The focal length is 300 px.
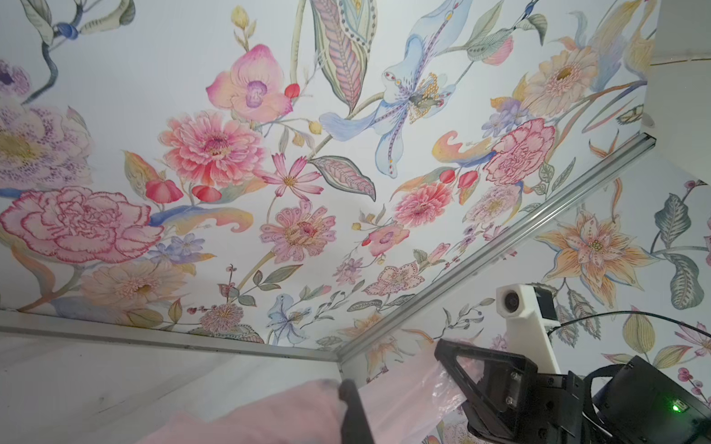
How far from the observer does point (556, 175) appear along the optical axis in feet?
2.417

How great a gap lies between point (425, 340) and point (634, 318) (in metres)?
0.452

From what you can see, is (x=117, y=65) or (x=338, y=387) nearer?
(x=338, y=387)

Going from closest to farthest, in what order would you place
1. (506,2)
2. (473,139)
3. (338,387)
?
1. (338,387)
2. (506,2)
3. (473,139)

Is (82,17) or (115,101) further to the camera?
(115,101)

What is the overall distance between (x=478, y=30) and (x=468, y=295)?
632 mm

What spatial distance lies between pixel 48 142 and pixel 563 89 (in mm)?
736

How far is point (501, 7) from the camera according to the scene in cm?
40.5

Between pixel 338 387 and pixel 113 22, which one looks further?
pixel 113 22

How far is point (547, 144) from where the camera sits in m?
0.644

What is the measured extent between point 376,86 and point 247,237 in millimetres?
300

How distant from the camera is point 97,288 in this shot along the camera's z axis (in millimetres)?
437

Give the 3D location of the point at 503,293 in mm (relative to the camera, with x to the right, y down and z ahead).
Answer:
(154, 70, 328)

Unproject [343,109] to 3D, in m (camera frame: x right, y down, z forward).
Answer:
(-0.017, -0.142, 0.415)

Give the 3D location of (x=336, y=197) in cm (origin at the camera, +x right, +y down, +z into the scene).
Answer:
(-3.4, -3.9, 52.4)

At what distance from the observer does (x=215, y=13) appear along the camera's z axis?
287 mm

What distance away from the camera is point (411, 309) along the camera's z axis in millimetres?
908

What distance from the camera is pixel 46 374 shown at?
0.373 meters

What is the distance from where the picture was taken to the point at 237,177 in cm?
41.5

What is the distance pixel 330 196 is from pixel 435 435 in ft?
2.135

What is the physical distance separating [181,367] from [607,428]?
1.914ft

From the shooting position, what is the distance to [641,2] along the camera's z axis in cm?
48.7

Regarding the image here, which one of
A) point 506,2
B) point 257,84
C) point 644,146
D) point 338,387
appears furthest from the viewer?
point 644,146
